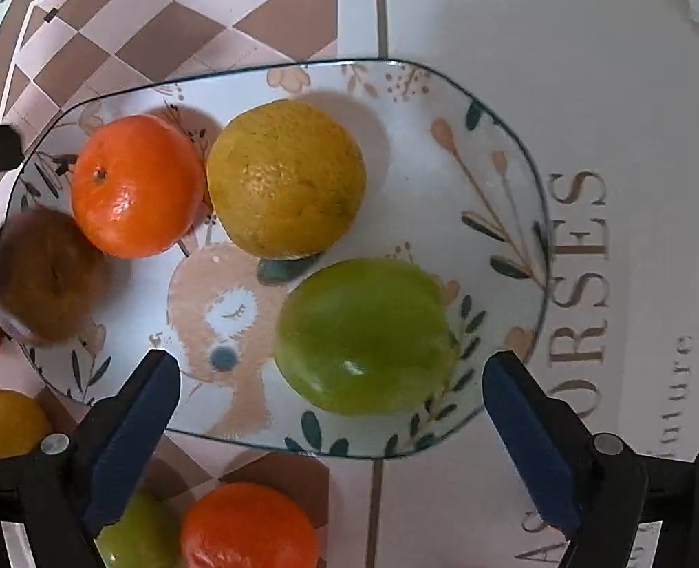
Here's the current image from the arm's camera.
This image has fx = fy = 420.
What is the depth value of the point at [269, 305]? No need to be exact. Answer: 18 cm
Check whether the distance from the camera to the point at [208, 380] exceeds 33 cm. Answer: no
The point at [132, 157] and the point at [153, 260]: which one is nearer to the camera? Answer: the point at [132, 157]
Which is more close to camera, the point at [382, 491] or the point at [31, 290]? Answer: the point at [31, 290]
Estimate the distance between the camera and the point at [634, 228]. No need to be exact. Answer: 16 cm
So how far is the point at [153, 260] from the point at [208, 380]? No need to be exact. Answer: 6 cm
